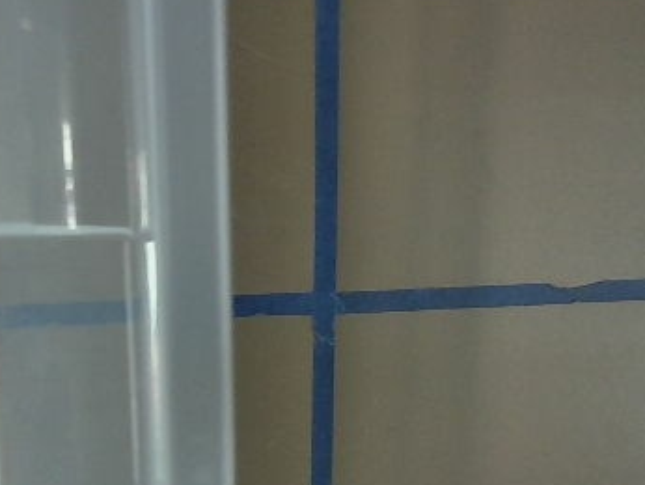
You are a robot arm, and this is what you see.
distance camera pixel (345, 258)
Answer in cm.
Roughly 37.0cm

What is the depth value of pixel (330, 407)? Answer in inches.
Roughly 15.1in

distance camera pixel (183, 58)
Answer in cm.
Roughly 33.8cm

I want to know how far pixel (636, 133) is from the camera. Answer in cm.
Roughly 38.8cm

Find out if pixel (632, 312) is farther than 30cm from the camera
Yes

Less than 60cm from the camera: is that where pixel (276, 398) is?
Yes

